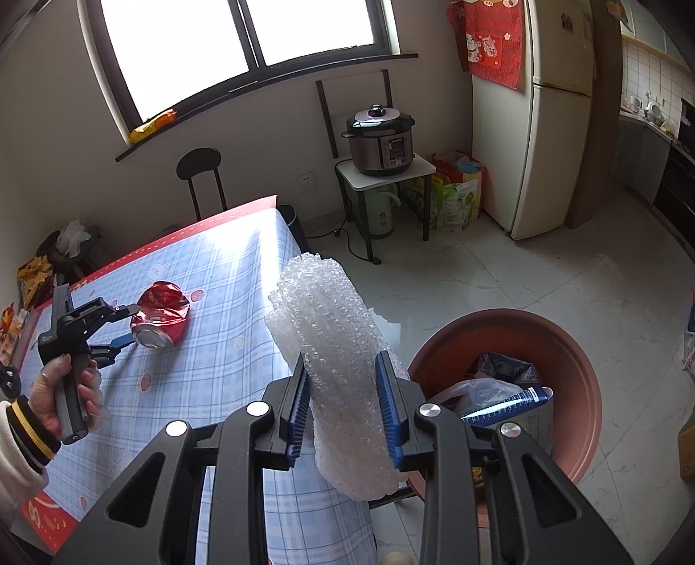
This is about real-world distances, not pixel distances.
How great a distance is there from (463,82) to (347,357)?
1.69 m

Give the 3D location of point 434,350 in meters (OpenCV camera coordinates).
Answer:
(0.101, 0.078, 0.301)

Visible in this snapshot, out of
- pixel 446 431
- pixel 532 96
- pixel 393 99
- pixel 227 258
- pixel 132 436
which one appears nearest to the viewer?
pixel 446 431

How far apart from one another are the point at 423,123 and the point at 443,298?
97.0cm

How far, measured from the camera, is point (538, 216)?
1.18 metres

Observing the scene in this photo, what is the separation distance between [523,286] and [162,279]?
1.38 m

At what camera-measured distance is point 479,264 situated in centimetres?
125.2

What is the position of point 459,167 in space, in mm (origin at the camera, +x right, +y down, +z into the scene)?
(617, -631, 1320)

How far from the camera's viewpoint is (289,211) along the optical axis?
52.81 inches

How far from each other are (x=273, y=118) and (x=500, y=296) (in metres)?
1.34

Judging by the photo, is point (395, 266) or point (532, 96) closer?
point (532, 96)

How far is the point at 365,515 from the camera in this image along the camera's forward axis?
0.20 m

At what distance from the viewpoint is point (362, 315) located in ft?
0.42

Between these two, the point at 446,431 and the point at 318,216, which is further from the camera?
the point at 318,216

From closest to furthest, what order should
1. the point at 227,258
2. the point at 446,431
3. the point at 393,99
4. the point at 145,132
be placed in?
the point at 446,431
the point at 227,258
the point at 145,132
the point at 393,99

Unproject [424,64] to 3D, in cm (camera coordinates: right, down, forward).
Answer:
(40.4, -113.4, 104.8)

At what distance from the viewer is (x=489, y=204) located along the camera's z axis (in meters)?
1.39

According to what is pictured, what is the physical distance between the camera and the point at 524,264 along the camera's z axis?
1200 mm

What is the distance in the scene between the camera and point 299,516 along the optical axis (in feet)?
0.49

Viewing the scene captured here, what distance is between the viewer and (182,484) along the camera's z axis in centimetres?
4.3

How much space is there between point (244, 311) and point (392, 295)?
3.163ft

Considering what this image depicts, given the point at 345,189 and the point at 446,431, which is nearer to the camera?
the point at 446,431

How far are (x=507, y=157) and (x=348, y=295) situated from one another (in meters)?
1.38
